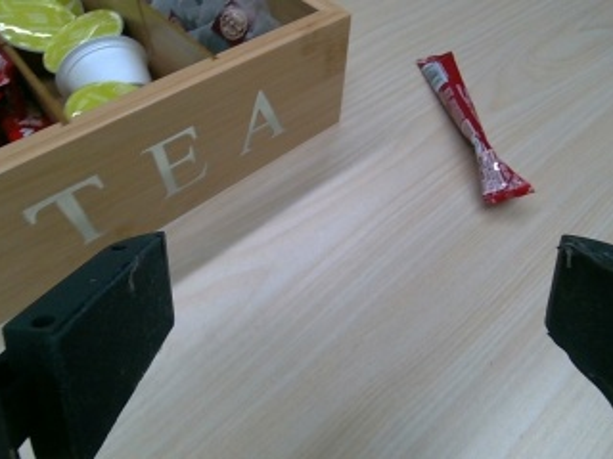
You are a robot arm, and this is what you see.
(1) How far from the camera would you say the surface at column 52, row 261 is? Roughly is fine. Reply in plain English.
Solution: The camera is 19 cm from the surface at column 52, row 261.
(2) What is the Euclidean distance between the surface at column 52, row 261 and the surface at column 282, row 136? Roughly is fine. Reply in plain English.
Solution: It comes to 14 cm.
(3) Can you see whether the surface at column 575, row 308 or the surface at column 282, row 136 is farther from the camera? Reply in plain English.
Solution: The surface at column 282, row 136 sits farther back.
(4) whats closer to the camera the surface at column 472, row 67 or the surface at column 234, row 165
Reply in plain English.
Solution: The surface at column 234, row 165, it seems.
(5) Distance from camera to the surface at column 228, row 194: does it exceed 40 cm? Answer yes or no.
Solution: No.
